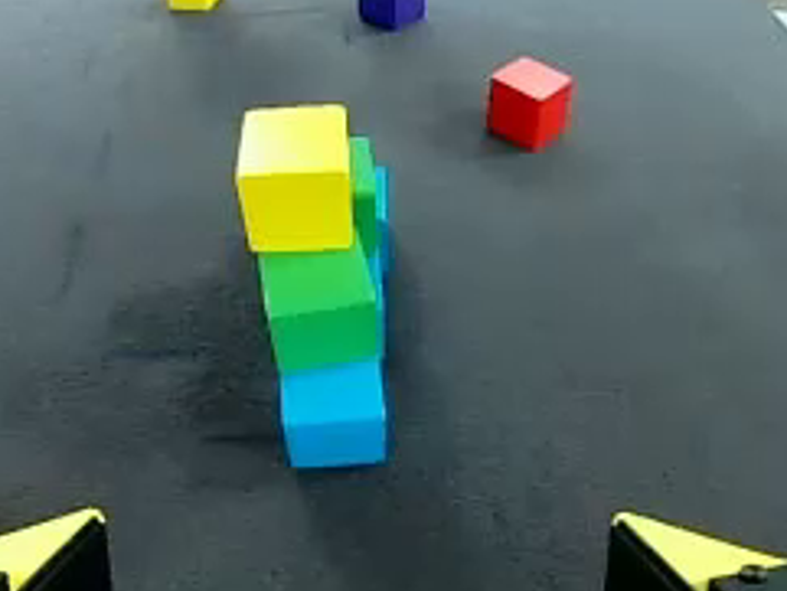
Suppose the red cube located at (x=530, y=96) and a cup placed at the exact middle of the image trade positions. Which way does the cup travel, left or right?
Answer:
Right.
Pulled directly away from the camera, would the red cube located at (x=530, y=96) lead the way ahead of the yellow cube located at (x=298, y=145)?
Answer:
Yes.
Starting above the red cube located at (x=530, y=96), does the gripper need to move right in the image to reach the blue cube located at (x=334, y=406)?
Answer:
No.
If a radar at the camera scanned the scene, which of the red cube located at (x=530, y=96) or the yellow cube located at (x=298, y=145) would give the shorter echo delay?
Answer:
The yellow cube.
